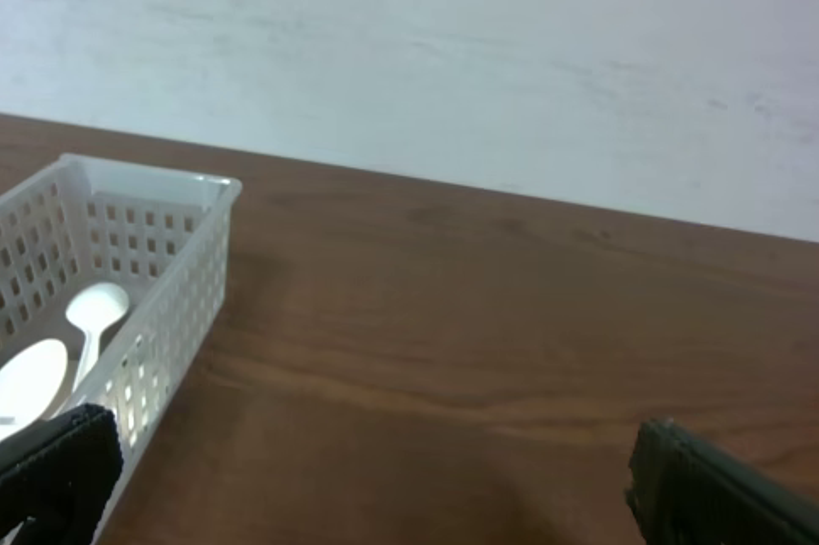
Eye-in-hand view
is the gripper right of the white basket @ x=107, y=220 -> yes
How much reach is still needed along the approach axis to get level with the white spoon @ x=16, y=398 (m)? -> 0.154 meters or so.
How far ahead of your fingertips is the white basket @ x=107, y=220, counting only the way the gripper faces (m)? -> The white basket @ x=107, y=220 is 0.273 meters ahead.
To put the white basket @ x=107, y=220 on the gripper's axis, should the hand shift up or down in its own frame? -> You'd move down.
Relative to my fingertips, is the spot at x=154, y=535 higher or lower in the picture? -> The spot at x=154, y=535 is lower in the picture.
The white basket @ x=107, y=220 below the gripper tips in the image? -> No.
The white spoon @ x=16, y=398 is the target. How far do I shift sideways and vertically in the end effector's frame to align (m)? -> Move the gripper 0.186 meters left and 0.115 meters down.
